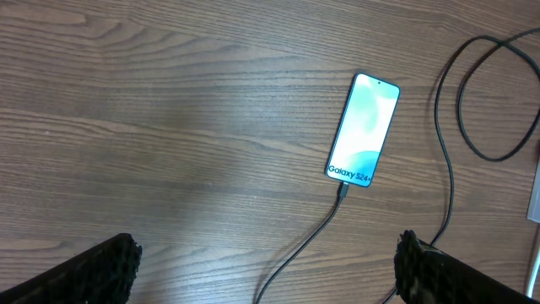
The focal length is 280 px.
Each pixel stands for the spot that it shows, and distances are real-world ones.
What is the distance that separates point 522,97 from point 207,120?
20.46 inches

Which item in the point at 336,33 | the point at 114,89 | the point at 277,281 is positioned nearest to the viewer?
the point at 114,89

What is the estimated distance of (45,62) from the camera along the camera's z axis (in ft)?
1.068

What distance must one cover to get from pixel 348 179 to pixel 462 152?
21.1 cm

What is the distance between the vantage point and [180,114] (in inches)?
14.21

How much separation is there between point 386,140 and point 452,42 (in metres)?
0.184

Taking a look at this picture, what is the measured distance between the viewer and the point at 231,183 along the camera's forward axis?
1.261ft

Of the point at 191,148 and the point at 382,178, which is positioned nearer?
the point at 191,148

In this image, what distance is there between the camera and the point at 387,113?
1.331ft

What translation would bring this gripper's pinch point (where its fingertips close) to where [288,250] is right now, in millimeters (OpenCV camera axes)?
(28, 114, 318)

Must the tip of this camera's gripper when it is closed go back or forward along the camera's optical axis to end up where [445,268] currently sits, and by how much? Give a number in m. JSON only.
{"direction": "back", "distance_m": 0.022}

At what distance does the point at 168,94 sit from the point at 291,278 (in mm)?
322

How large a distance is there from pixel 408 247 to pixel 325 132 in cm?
31.6

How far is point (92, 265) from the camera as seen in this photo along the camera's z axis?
7.3cm

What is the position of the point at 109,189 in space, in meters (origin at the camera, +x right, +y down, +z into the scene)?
(-0.211, 0.049, 0.356)

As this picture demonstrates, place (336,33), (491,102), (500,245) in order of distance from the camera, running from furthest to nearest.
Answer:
(500,245) → (491,102) → (336,33)

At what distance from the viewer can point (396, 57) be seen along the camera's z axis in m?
0.407

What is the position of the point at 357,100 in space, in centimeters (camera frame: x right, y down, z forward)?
(12.5, -7.4, 39.5)

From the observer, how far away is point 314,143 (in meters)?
0.400

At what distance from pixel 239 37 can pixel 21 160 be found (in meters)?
0.312

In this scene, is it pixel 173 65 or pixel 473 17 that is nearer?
pixel 173 65

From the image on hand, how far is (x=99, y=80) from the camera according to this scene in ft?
1.110

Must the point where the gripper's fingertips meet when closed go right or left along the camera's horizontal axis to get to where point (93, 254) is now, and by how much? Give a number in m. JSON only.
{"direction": "left", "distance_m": 0.048}

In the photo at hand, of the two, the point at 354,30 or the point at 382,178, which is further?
the point at 382,178

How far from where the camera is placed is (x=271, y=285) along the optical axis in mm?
415

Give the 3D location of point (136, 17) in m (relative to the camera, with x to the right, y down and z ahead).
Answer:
(-0.167, -0.167, 0.337)

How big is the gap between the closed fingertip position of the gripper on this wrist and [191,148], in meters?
0.296
